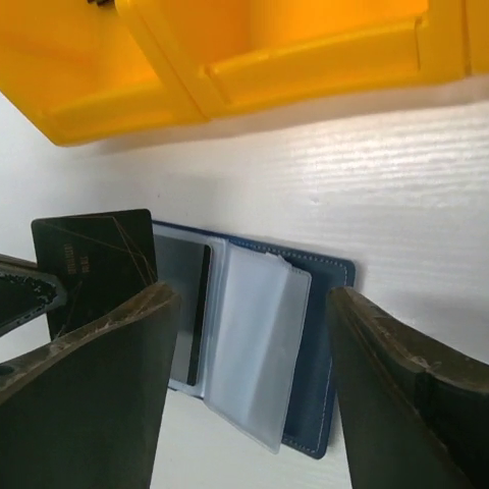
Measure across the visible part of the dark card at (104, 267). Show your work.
True span ≈ 4.7 cm
Opposite edges: (57, 276), (155, 259)
Span in the image = √((155 − 57)² + (276 − 259)²) = 99 px
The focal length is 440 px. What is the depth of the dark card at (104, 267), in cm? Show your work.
Depth = focal length × true span / span in the image = 440 × 4.7 / 99 = 20.9 cm
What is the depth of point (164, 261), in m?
0.267
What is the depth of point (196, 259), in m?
0.256
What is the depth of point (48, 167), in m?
0.332
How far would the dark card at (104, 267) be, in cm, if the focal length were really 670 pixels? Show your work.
Depth = focal length × true span / span in the image = 670 × 4.7 / 99 = 31.8 cm
